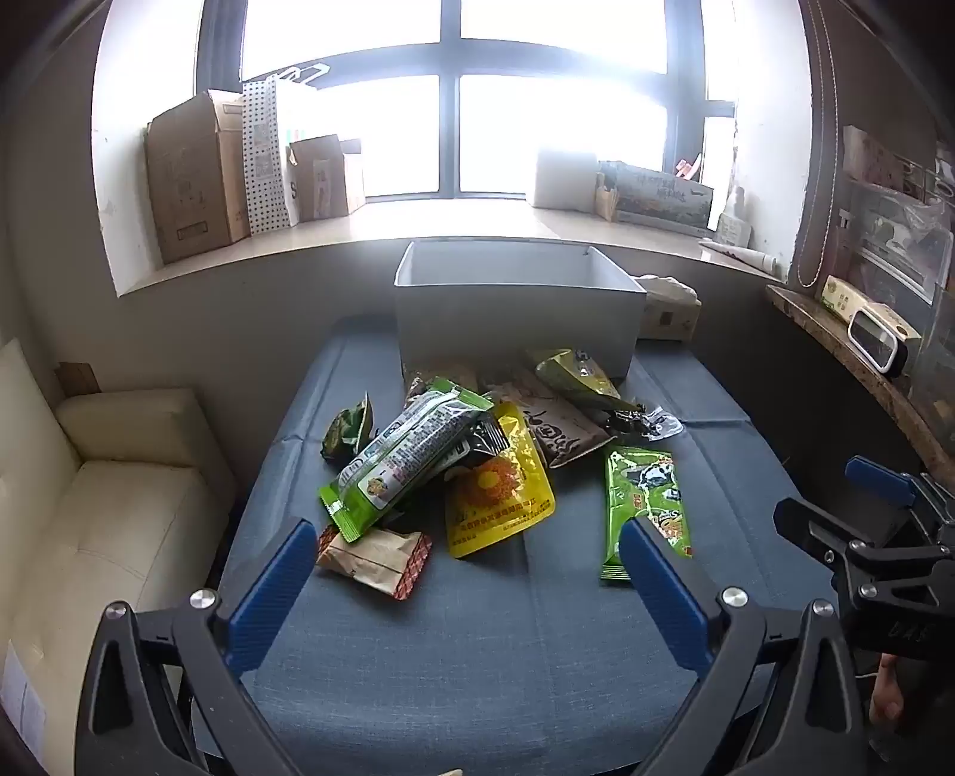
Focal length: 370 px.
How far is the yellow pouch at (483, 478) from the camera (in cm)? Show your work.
Real span ≈ 8.0 cm
Endpoints: (446, 494), (538, 456)
Apparent span = √((538 - 446)² + (494 - 456)²) = 100 px
Depth = focal length × real span / apparent span = 370 × 8.0 / 100 = 29.6 cm
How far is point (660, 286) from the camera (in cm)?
48.8
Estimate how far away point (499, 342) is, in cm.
40.9
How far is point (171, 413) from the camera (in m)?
0.579
